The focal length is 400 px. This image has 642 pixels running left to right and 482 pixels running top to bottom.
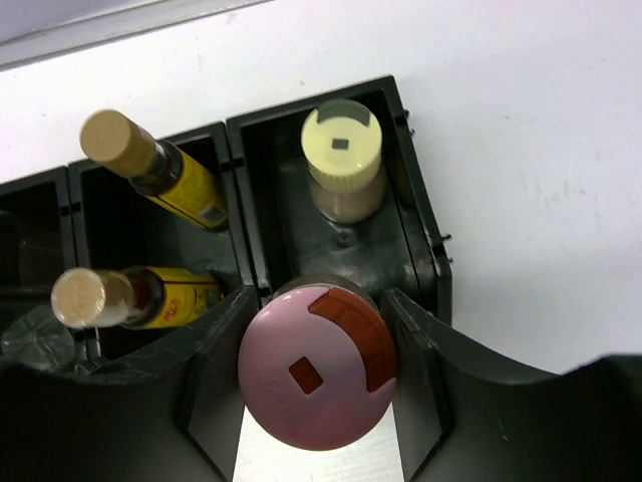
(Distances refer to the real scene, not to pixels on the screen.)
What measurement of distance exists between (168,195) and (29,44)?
1.033 feet

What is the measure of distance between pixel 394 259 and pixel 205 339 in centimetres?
24.5

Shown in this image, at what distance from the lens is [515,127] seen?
1.081 feet

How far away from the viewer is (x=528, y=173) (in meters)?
0.322

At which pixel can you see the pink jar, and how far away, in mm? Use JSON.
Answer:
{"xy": [316, 386], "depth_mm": 113}

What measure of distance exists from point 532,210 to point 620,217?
6.7cm

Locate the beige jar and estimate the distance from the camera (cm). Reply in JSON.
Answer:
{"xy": [341, 151], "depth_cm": 22.9}

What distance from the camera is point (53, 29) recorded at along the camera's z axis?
0.407 meters

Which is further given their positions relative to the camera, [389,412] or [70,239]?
[389,412]

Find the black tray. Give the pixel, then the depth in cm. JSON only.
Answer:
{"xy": [426, 252], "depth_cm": 25.7}

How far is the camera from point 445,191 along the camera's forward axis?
328 mm

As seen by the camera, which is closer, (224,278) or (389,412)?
(389,412)

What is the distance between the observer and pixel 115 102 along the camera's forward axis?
1.241 ft

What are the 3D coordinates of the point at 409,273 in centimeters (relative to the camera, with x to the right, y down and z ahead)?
(7.4, 2.8, 31.8)

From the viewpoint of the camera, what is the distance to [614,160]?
316 mm

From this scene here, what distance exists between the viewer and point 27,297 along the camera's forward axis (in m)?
0.288

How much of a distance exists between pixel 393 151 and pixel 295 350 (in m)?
0.201

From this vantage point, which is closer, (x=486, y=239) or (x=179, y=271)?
(x=179, y=271)

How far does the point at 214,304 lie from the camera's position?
0.307 meters

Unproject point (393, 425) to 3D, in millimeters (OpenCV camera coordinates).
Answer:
(59, 144, 304)
